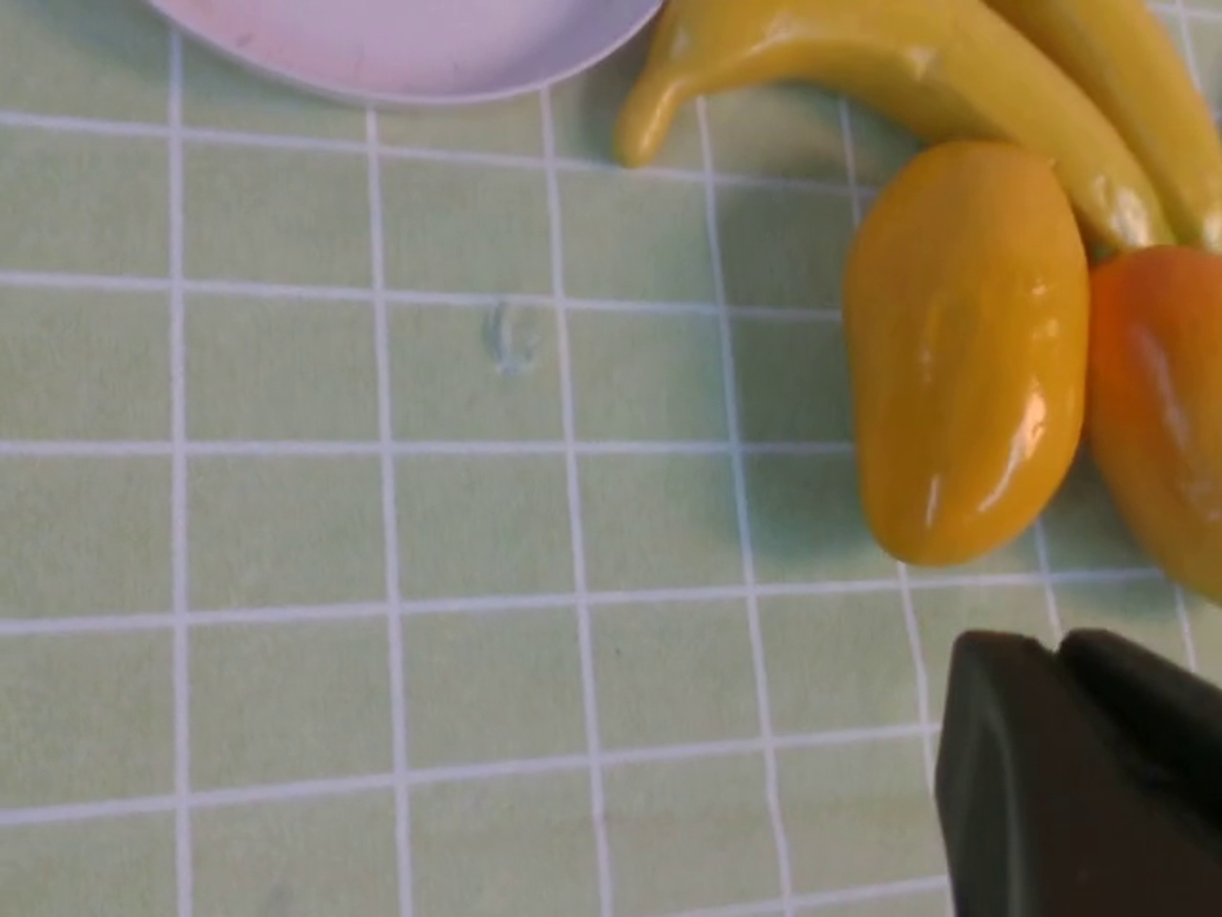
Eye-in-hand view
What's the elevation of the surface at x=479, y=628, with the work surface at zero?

0 millimeters

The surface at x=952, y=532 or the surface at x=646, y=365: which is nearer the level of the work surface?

the surface at x=646, y=365

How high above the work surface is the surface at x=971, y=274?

50 millimeters

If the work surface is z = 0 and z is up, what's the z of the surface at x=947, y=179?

40 millimeters

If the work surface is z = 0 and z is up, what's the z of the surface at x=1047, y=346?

53 millimeters

